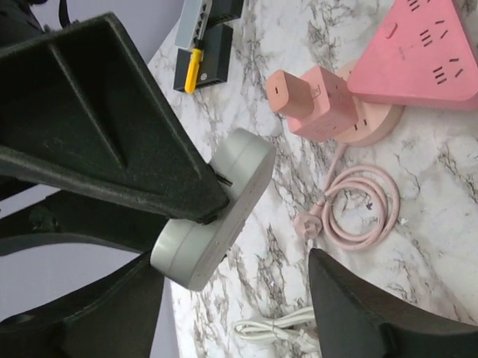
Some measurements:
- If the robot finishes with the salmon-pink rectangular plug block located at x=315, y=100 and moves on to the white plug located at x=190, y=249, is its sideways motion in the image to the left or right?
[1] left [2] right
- [1] left
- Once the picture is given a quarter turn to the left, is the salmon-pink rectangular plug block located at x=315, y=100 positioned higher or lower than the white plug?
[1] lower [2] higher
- [2] higher
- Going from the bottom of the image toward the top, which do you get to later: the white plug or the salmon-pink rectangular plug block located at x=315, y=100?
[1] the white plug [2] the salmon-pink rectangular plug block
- [2] the salmon-pink rectangular plug block
